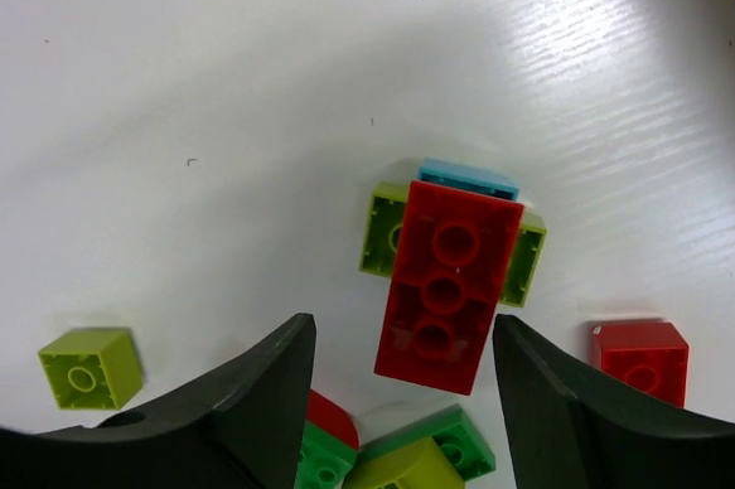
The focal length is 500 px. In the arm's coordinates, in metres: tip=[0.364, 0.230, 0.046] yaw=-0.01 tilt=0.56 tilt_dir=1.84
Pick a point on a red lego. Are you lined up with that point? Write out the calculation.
Red lego: at (458, 233)
Spot straight below the gripper: (404, 323)
Error right in the picture ≈ 0.016 m
Error up in the picture ≈ 0.028 m
Picture right, in the arm's axes = (cos(yaw), sin(yaw)) = (cos(-0.01), sin(-0.01)) = (1.000, -0.010)
Picture up, in the arm's axes = (-sin(yaw), cos(yaw)) = (0.010, 1.000)
Move = error right × picture right + error up × picture up = 0.016 × (1.000, -0.010) + 0.028 × (0.010, 1.000) = (0.016, 0.028) m
Target = tip + move = (0.364, 0.230) + (0.016, 0.028) = (0.380, 0.258) m
Distance to move = √(0.016² + 0.028²) = 0.032 m
Lined up (within 0.02 m)? 0.032 ≥ 0.02, so no
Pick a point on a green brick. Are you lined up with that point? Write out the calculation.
Green brick: at (91, 366)
Spot straight below the gripper: (404, 323)
Error right in the picture ≈ -0.152 m
Error up in the picture ≈ -0.053 m
Picture right, in the arm's axes = (cos(yaw), sin(yaw)) = (cos(-0.01), sin(-0.01)) = (1.000, -0.010)
Picture up, in the arm's axes = (-sin(yaw), cos(yaw)) = (0.010, 1.000)
Move = error right × picture right + error up × picture up = -0.152 × (1.000, -0.010) + (-0.053) × (0.010, 1.000) = (-0.153, -0.051) m
Target = tip + move = (0.364, 0.230) + (-0.153, -0.051) = (0.211, 0.179) m
Distance to move = √((-0.153)² + (-0.051)²) = 0.161 m
Lined up (within 0.02 m)? 0.161 ≥ 0.02, so no
